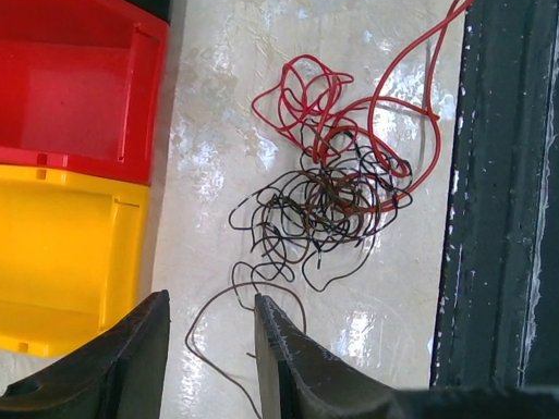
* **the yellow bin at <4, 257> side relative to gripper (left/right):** Left.
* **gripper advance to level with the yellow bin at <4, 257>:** 14.0 centimeters.
